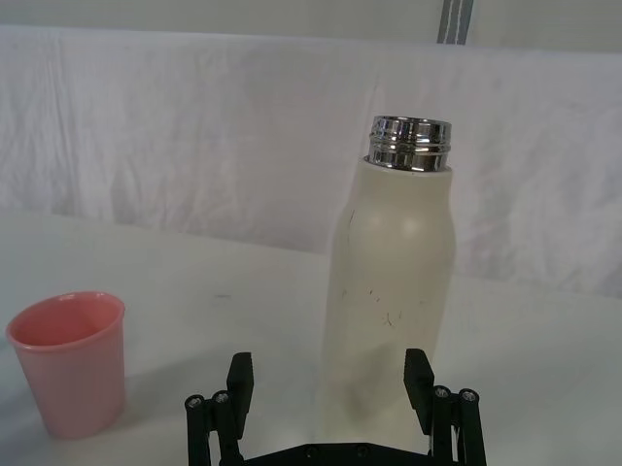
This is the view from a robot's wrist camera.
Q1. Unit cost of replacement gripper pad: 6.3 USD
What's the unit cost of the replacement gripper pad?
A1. 6.3 USD

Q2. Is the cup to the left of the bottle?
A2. Yes, it is.

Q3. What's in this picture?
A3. A cream bottle with an open metallic neck and a pink cup sit on a white surface, with black gripper fingers in the foreground.

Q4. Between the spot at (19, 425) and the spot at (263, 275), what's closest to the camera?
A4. the spot at (19, 425)

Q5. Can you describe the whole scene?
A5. A pink cup stands at the left of a white tabletop, and a cream bottle with a shiny metal neck stands to its right. Black gripper fingers reach in from the bottom edge. A white cloth hangs behind the table.

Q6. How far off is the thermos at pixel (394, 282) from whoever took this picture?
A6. 196 millimeters

